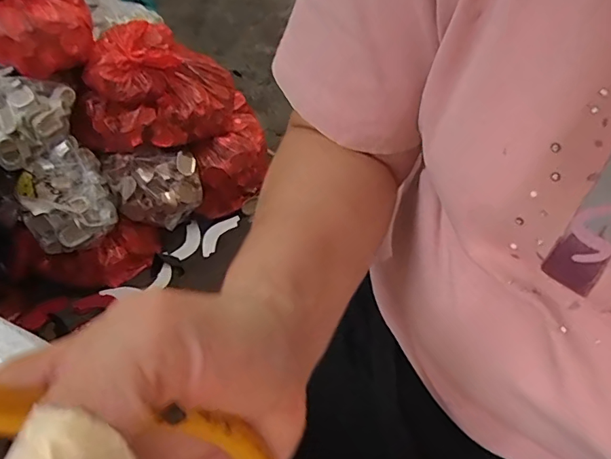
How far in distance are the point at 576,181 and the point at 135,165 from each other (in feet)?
3.23

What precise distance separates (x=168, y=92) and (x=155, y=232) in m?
0.32

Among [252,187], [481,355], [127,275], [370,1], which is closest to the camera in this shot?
[370,1]

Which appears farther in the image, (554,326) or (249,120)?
(249,120)

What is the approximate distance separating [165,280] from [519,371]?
0.96m

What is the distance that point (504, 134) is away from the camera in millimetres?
192

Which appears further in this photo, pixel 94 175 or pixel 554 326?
pixel 94 175

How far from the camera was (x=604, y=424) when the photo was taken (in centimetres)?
20.5

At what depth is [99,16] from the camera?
1023 millimetres

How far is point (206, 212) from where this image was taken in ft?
3.73

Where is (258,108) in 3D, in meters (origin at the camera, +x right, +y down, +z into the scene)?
(-0.148, -0.383, 1.526)

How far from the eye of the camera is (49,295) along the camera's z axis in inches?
39.27

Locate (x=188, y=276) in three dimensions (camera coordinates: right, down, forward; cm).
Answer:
(-26.9, 10.7, 110.5)

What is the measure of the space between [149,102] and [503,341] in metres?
0.90

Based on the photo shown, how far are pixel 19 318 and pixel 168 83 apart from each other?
568mm

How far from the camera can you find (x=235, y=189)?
3.840 ft

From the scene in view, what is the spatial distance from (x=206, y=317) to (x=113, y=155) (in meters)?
1.00

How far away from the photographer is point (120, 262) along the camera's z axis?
1050mm

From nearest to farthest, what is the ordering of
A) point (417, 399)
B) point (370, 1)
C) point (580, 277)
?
point (580, 277), point (370, 1), point (417, 399)

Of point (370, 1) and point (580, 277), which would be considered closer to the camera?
point (580, 277)

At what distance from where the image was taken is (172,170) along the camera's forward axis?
104.8 cm

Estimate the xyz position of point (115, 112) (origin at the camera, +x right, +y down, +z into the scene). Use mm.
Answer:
(-370, -229, 938)

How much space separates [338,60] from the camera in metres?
0.25
